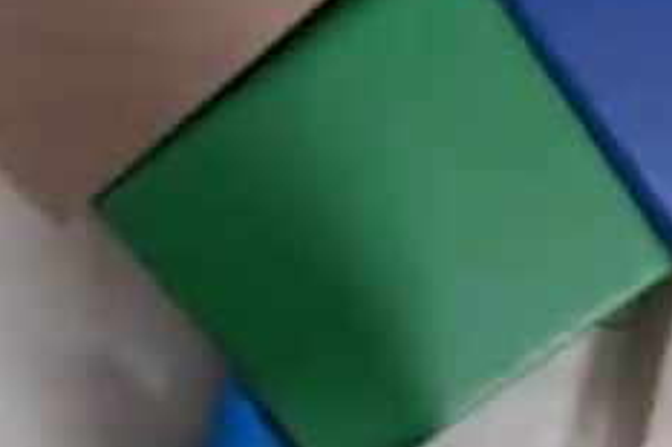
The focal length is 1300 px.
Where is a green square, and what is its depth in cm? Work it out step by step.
Position in the image: (390, 220)
Edges: (213, 334), (559, 93)
Size in pixels = √((559 - 213)² + (334 - 93)²) = 422 px
True size ≈ 3.6 cm
Depth = focal length × true size / size in pixels = 1300 × 3.6 / 422 = 11.1 cm
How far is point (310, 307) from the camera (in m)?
0.11
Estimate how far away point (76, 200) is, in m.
0.11
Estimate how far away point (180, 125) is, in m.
0.11
